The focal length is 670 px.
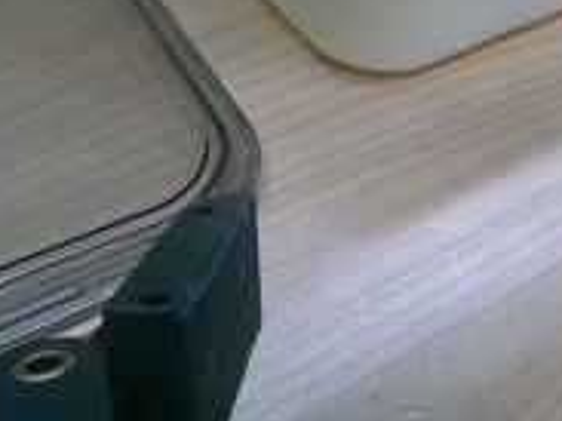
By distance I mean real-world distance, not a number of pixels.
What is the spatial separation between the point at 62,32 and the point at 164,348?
0.479 ft

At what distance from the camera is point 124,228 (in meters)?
0.148

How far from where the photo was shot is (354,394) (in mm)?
127

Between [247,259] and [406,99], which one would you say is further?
[406,99]

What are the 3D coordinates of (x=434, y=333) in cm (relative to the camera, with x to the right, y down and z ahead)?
(3.2, 2.5, 13.4)

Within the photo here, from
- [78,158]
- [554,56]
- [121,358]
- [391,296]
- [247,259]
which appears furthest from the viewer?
[554,56]

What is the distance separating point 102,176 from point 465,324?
0.088 meters

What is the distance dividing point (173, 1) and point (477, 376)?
139 millimetres

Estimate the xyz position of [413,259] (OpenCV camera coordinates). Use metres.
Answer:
(0.029, 0.011, 0.145)

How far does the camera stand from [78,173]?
0.160 m

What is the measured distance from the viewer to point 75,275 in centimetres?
14.2

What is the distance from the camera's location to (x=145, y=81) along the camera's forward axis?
180 mm

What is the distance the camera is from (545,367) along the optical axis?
128 mm

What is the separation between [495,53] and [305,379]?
0.376 ft

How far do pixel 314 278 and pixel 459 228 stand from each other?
3.6 cm

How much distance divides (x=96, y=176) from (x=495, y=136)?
9.8 centimetres

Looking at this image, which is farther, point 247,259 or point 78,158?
point 78,158

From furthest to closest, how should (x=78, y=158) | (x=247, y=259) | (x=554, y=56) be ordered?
(x=554, y=56)
(x=78, y=158)
(x=247, y=259)

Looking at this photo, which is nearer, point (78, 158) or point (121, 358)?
point (121, 358)

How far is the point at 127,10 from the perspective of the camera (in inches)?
7.80

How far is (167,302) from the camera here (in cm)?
7.2

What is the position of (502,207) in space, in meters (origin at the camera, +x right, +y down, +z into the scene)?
(0.053, -0.001, 0.154)

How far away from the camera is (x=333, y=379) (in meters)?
0.128
